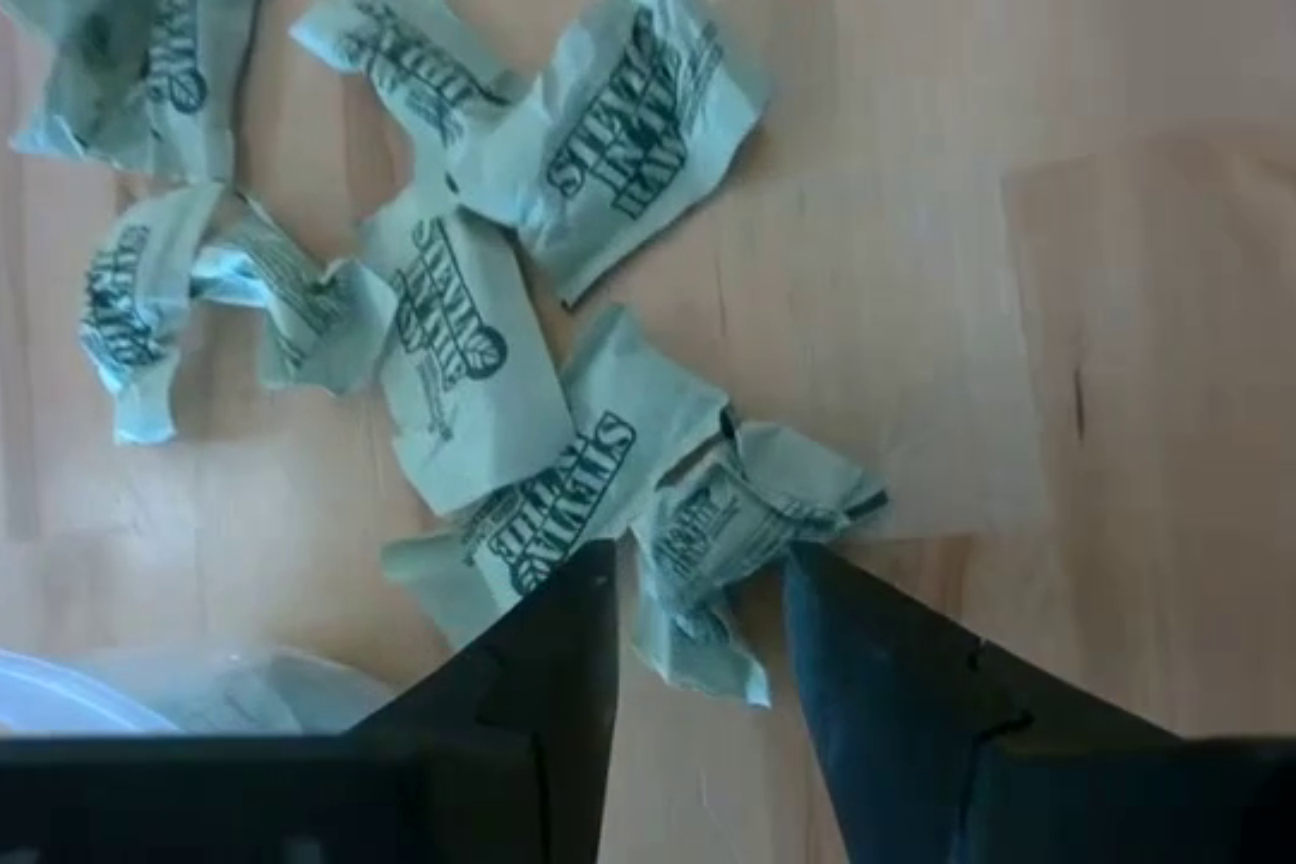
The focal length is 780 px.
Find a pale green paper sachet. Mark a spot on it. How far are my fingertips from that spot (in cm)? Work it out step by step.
Where the fingertips would meet: pixel (705, 574), depth ≈ 11.0 cm
Pale green paper sachet: pixel (644, 406), depth ≈ 11.7 cm
Ahead = object depth - fingertip depth = 11.7 - 11.0 = 0.7 cm
Right of the fingertips ≈ -0.8 cm
Down from the fingertips ≈ -2.4 cm
Distance = sqrt(ahead^2 + right^2 + down^2) = sqrt(0.7^2 + (-0.8)^2 + (-2.4)^2) = 2.6 cm
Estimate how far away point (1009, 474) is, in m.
0.106
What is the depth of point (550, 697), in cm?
6.4
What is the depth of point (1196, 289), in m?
0.098
